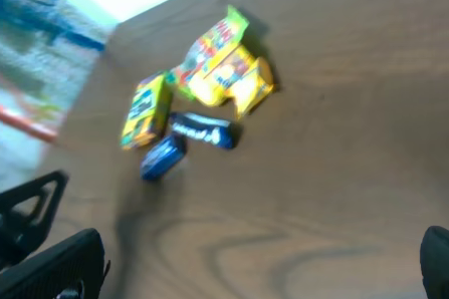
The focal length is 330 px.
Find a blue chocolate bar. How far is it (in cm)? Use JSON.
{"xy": [167, 152], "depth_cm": 48.0}
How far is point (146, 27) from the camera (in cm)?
83.3
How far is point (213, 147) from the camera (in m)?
0.456
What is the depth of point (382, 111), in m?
0.327
